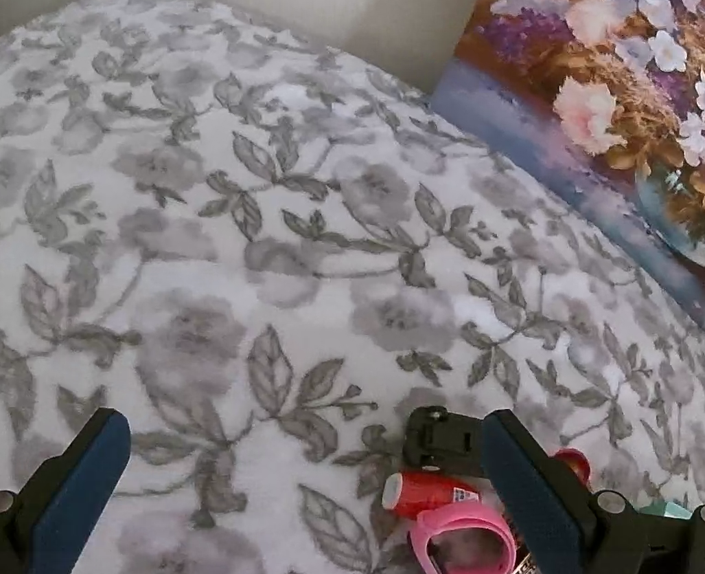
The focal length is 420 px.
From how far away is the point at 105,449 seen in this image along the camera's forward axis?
83 mm

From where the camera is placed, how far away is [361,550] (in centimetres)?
19.1

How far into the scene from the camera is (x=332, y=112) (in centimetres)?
37.5

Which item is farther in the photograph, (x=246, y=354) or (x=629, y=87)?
(x=629, y=87)

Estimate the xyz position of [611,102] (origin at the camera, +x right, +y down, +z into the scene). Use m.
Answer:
(0.265, -0.182, 0.336)

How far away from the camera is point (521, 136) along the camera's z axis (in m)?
0.403

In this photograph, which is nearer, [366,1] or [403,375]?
[403,375]

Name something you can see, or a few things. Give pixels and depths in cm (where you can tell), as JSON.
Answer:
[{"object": "red tube", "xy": [431, 493], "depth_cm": 19.9}, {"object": "pink band", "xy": [462, 550]}, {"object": "black clip", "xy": [431, 433], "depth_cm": 21.2}, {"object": "flower painting", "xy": [668, 95]}, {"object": "bed cover", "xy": [167, 233], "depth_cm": 25.3}]

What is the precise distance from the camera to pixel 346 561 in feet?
0.610

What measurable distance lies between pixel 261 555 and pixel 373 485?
0.232ft

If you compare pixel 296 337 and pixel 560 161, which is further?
pixel 560 161

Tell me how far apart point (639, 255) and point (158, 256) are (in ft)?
1.588

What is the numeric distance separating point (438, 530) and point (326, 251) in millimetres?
186

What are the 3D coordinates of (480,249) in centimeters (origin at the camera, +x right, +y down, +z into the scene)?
(10.5, -3.0, 33.2)

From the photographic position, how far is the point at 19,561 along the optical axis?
0.138ft

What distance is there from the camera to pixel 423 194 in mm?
347

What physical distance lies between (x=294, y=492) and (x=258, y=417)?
0.045 m

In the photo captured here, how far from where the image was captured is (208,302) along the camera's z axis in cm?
23.7
